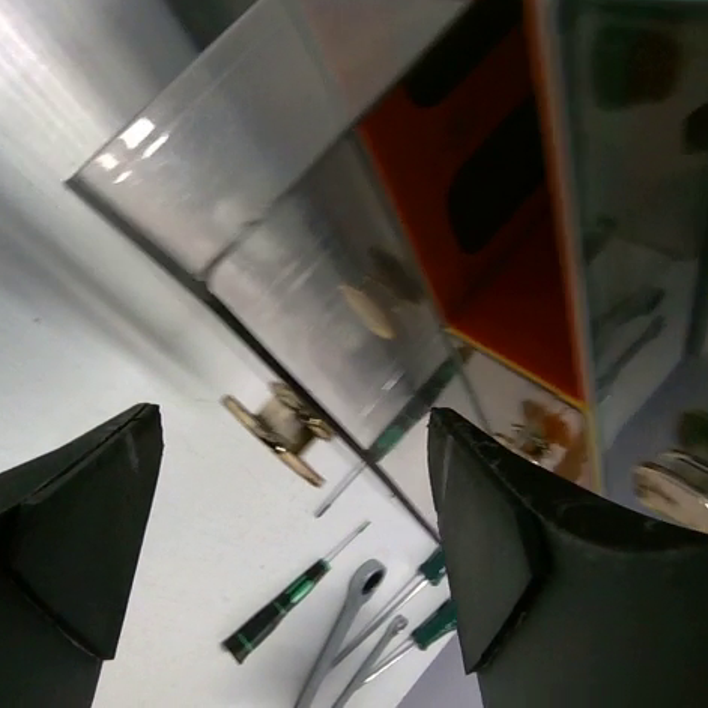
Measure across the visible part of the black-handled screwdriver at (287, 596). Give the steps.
True span ~ 13.9 cm
Edge pixels: (231, 653), (360, 524)
Span in pixels = sqrt((360 - 231)**2 + (653 - 524)**2) = 182 px
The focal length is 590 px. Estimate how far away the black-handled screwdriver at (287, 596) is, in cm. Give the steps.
Depth = focal length * true span / span in pixels = 590 * 13.9 / 182 = 45.1 cm
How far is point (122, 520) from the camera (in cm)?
12.3
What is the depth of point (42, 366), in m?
0.242
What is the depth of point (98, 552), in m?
0.109
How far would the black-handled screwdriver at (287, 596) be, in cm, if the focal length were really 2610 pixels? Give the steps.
Depth = focal length * true span / span in pixels = 2610 * 13.9 / 182 = 199.3 cm
